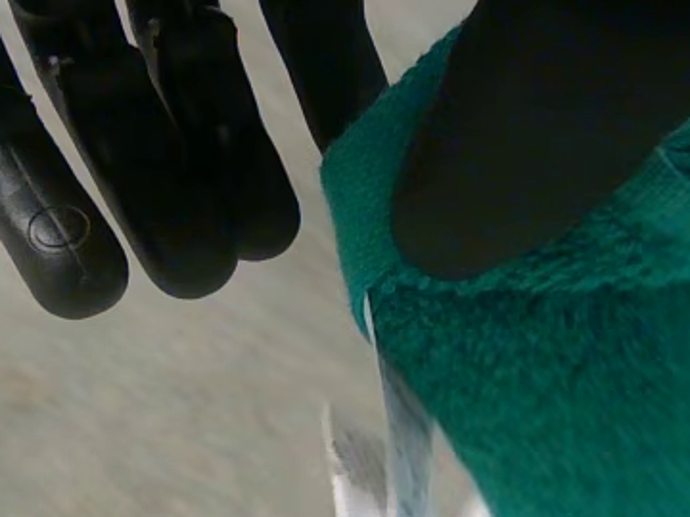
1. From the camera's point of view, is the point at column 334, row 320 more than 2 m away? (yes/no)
No.
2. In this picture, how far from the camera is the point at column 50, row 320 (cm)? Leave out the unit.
64.5
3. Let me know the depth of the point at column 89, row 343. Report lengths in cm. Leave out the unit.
64.9
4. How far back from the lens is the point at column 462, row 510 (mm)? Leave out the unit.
692
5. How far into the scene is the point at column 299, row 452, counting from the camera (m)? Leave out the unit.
0.673
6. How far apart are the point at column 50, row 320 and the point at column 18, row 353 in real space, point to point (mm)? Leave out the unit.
40
